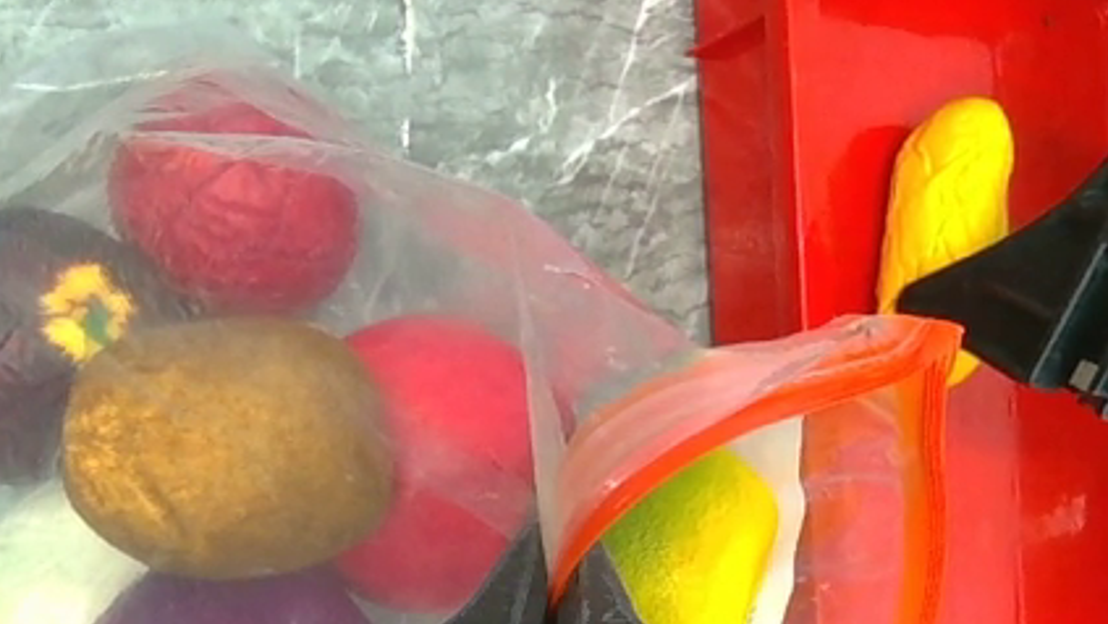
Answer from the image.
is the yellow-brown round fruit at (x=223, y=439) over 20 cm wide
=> no
